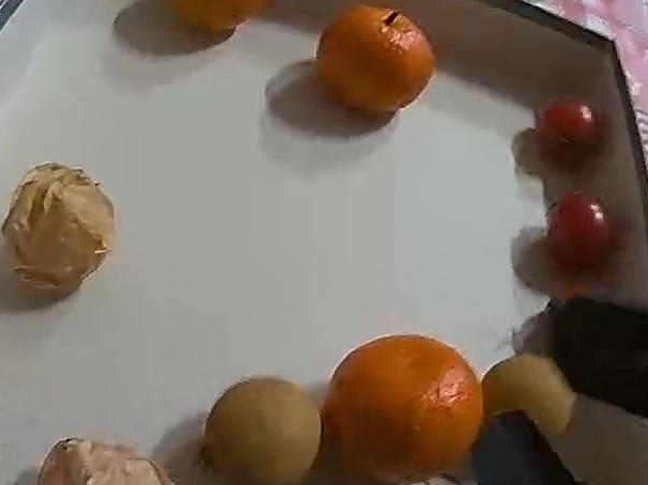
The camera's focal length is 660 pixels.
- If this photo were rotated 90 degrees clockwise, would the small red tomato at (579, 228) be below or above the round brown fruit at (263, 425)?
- below
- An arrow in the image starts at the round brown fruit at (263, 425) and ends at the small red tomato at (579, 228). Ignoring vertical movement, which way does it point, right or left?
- right
